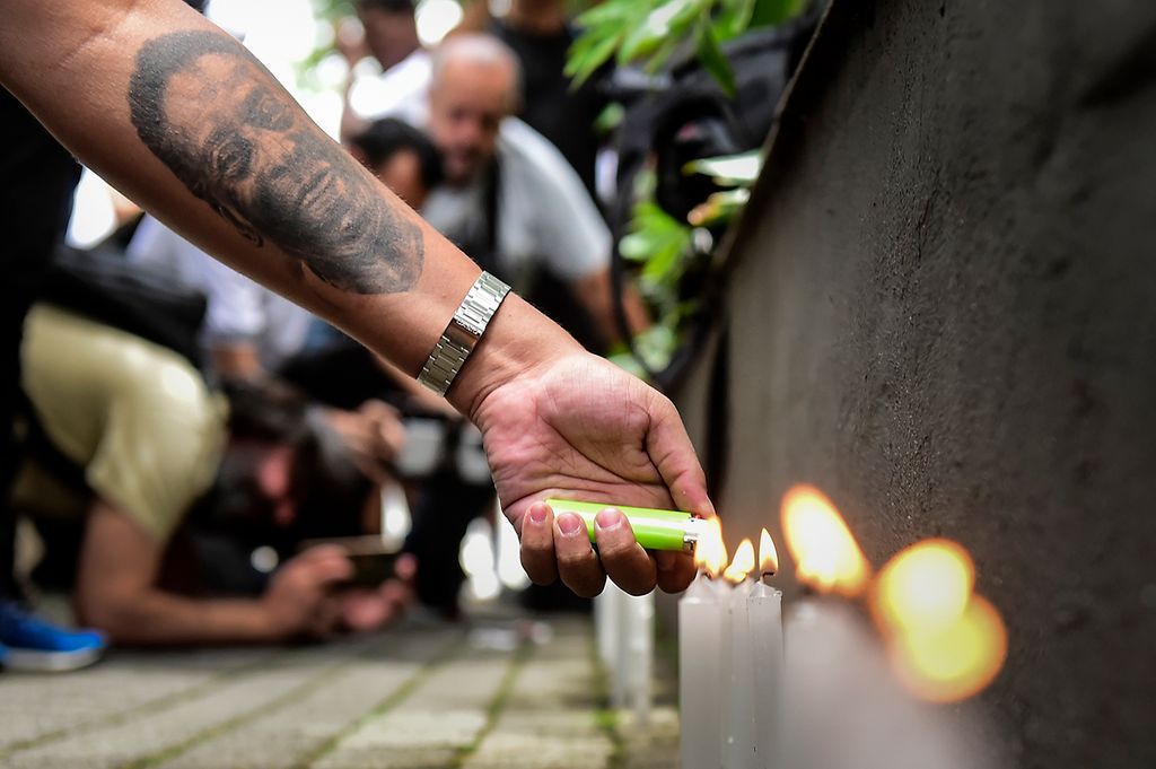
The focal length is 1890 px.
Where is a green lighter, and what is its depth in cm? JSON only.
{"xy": [641, 524], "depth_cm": 87.0}
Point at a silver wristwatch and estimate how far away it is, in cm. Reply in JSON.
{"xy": [463, 332], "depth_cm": 93.4}
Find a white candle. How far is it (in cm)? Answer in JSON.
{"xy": [765, 672], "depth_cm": 77.7}
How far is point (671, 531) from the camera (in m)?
0.870
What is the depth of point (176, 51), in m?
0.909
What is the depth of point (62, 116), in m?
0.887
